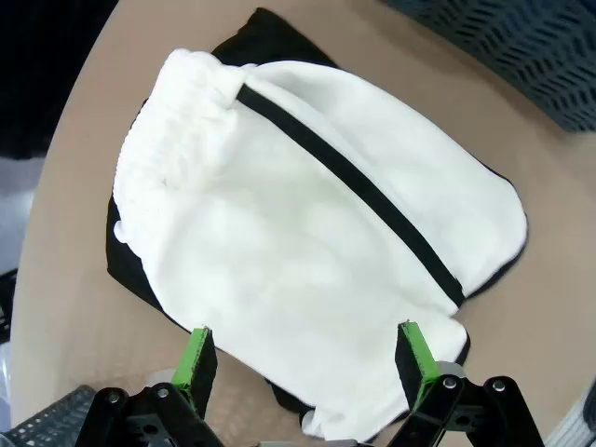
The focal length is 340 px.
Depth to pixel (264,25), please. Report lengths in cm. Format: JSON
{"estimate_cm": 20.0}
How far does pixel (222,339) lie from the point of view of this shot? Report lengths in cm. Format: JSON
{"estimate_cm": 17.6}
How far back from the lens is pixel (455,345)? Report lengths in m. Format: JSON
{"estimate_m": 0.194}
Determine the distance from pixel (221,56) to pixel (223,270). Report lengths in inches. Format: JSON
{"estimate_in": 5.5}
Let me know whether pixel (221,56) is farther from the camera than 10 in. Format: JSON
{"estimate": false}
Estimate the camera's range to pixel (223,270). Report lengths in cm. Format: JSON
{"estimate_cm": 16.6}
